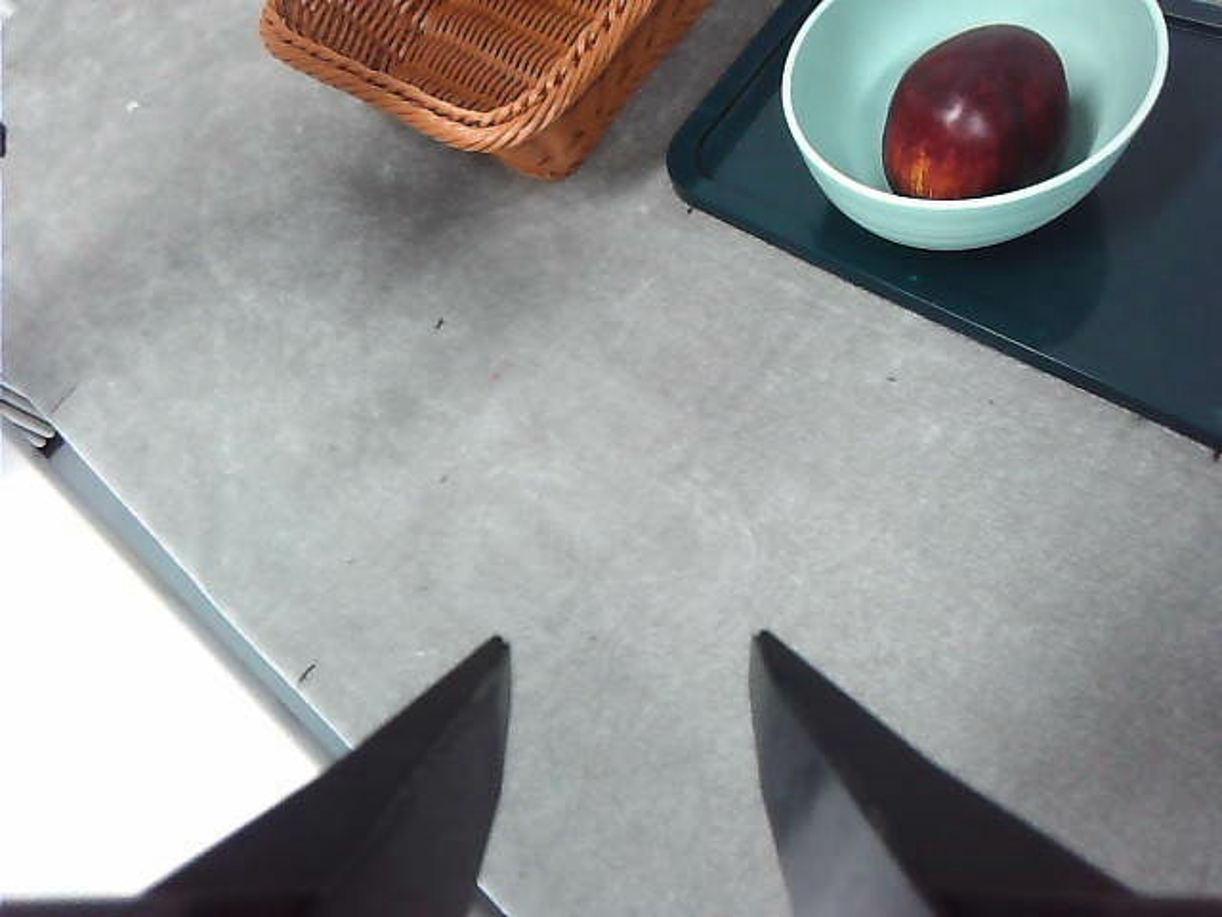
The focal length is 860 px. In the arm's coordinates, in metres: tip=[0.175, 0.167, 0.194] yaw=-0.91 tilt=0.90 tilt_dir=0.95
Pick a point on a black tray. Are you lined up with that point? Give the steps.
Black tray: pixel (1127, 306)
Going straight down, the gripper lands at: (811, 798)
Offset right in the image ≈ 0.122 m
Offset up in the image ≈ 0.154 m
Image right, in the arm's axes = (cos(yaw), sin(yaw)) = (cos(-0.91), sin(-0.91)) = (0.614, -0.790)
Image up, in the arm's axes = (-sin(yaw), cos(yaw)) = (0.790, 0.614)
Move = offset right × image right + offset up × image up = 0.122 × (0.614, -0.790) + 0.154 × (0.790, 0.614) = (0.197, -0.002) m
Target = tip + move = (0.175, 0.167) + (0.197, -0.002) = (0.372, 0.165) m
Distance to move = √(0.197² + (-0.002)²) = 0.197 m
Lined up (within 0.02 m)? 0.197 ≥ 0.02, so no
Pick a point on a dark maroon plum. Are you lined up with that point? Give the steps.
Dark maroon plum: pixel (974, 109)
Going straight down, the gripper lands at: (811, 798)
Offset right in the image ≈ 0.082 m
Offset up in the image ≈ 0.203 m
Image right, in the arm's axes = (cos(yaw), sin(yaw)) = (cos(-0.91), sin(-0.91)) = (0.614, -0.790)
Image up, in the arm's axes = (-sin(yaw), cos(yaw)) = (0.790, 0.614)
Move = offset right × image right + offset up × image up = 0.082 × (0.614, -0.790) + 0.203 × (0.790, 0.614) = (0.211, 0.060) m
Target = tip + move = (0.175, 0.167) + (0.211, 0.060) = (0.386, 0.227) m
Distance to move = √(0.211² + 0.060²) = 0.219 m
Lined up (within 0.02 m)? 0.219 ≥ 0.02, so no
